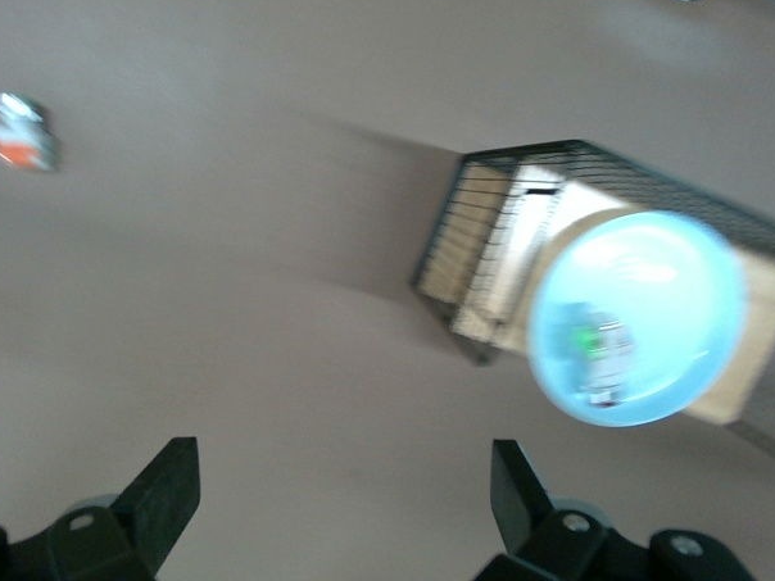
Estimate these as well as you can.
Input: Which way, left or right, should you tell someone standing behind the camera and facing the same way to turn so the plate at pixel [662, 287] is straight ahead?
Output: Right.
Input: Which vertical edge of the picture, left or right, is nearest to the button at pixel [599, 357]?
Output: Right.
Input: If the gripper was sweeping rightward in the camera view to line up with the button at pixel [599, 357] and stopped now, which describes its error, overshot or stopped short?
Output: Stopped short.
